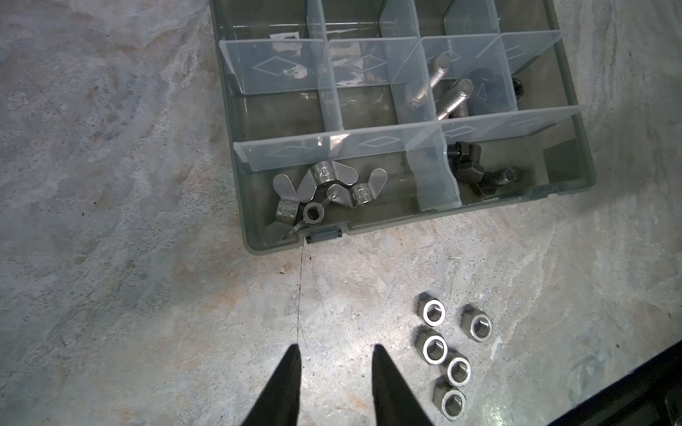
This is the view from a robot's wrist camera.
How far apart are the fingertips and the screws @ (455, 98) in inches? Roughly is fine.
8 inches.

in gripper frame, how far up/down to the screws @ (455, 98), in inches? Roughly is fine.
Up: 3 inches.

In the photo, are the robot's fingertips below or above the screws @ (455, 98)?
Below.

